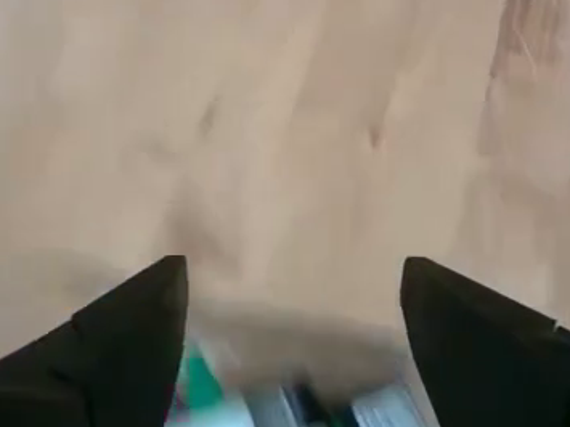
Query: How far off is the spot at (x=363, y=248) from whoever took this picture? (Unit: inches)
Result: Its depth is about 10.5 in.
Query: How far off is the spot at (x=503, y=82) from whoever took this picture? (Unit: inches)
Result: Its depth is about 11.8 in.
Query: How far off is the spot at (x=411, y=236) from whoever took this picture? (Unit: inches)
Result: Its depth is about 10.6 in.
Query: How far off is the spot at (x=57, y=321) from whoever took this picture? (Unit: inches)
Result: Its depth is about 9.7 in.
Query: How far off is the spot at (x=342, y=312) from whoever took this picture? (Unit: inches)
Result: Its depth is about 10.1 in.
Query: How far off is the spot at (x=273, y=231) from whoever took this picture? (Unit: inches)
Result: Its depth is about 10.5 in.
